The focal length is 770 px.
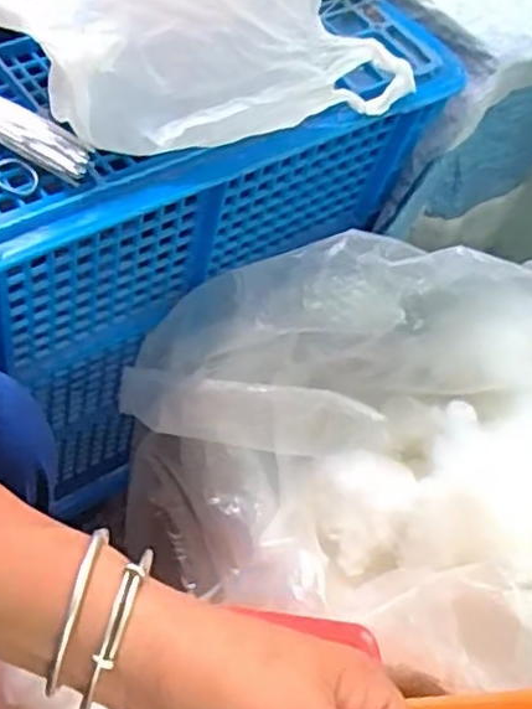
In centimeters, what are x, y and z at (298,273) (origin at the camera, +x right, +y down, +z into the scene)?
(1.9, -5.9, 56.5)

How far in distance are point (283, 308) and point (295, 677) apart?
13.13 inches

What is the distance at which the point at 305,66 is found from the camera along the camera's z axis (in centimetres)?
51.2

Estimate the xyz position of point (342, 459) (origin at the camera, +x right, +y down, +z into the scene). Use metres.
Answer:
(0.053, 0.080, 0.618)

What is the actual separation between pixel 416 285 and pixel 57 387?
0.288 m

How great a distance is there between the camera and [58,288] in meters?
0.522

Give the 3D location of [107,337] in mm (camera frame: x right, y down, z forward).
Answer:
(-131, -14, 608)

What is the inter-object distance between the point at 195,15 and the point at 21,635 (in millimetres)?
398

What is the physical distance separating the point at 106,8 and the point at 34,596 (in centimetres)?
37.4

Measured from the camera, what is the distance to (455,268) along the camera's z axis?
1.992 ft

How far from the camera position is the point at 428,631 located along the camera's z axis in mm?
563

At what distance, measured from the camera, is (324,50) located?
519mm

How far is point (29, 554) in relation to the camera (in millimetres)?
287

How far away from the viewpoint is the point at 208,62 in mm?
511

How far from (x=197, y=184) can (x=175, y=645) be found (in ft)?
1.067

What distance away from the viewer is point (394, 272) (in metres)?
0.571

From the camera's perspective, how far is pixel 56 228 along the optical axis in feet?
1.510
